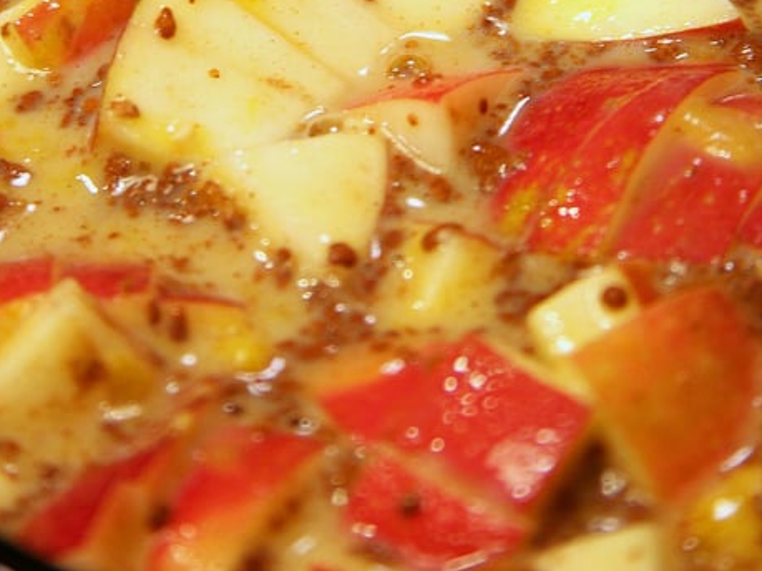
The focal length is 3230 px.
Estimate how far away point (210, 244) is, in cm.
35.4
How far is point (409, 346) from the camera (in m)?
0.341
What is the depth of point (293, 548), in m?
0.324
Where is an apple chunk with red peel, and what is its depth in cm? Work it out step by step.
Pixel: (465, 415)
Opposite edges: (327, 380), (580, 445)
Size in pixels = √((580 − 327)² + (445 − 380)²) = 261 px
Actual size ≈ 2.6 cm
Depth = focal length × actual size ÷ size in pixels = 3230 × 2.6 ÷ 261 = 32.2 cm
